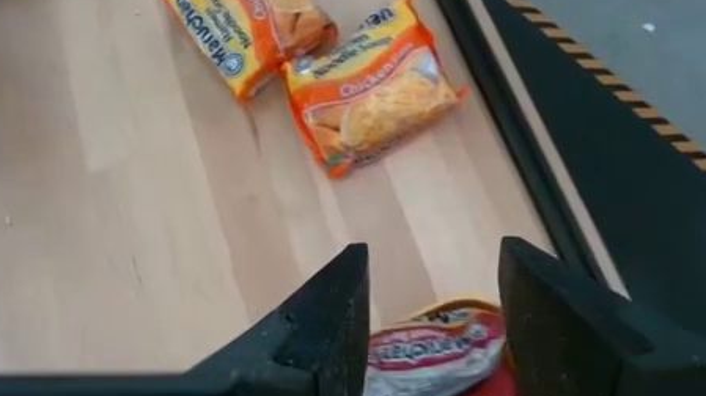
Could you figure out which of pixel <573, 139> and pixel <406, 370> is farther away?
pixel <573, 139>

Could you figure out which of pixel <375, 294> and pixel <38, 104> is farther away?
pixel <38, 104>

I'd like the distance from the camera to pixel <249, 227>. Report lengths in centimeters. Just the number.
42.1

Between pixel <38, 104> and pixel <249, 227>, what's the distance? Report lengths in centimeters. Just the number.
22.8

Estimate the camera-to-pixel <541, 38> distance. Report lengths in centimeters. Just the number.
45.0

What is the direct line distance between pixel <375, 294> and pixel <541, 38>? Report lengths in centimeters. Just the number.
27.3

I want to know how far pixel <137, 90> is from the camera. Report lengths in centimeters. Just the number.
46.1

